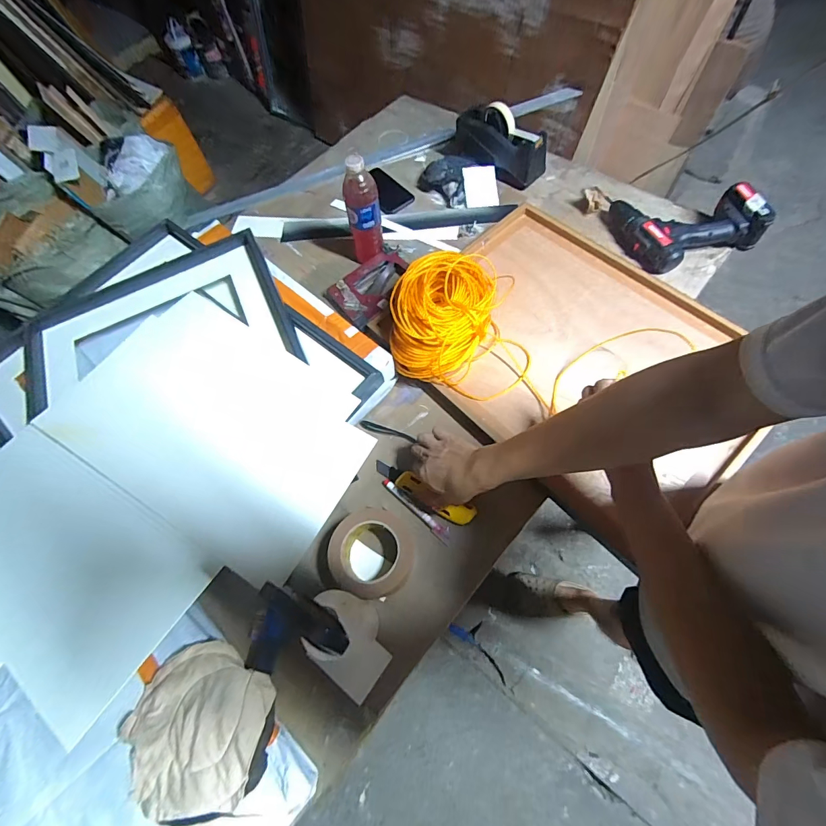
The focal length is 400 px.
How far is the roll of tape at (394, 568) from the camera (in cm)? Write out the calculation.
Edges: (370, 507), (370, 600)
Physical size across the view ~ 13.0 cm
Size in the image = 600 - 507 = 93 px
Distance = focal length * physical size / size in the image = 400 * 13.0 / 93 = 55.9 cm
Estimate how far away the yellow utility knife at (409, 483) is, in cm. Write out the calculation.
Edges: (376, 467), (473, 519)
Physical size across the view ~ 16.9 cm
Size in the image = sqrt((473 - 376)**2 + (519 - 467)**2) = 110 px
Distance = focal length * physical size / size in the image = 400 * 16.9 / 110 = 61.5 cm
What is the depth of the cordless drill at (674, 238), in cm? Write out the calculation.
Edges: (587, 211), (770, 204)
Physical size across the view ~ 35.1 cm
Size in the image = sqrt((770 - 587)**2 + (211 - 204)**2) = 183 px
Distance = focal length * physical size / size in the image = 400 * 35.1 / 183 = 76.7 cm
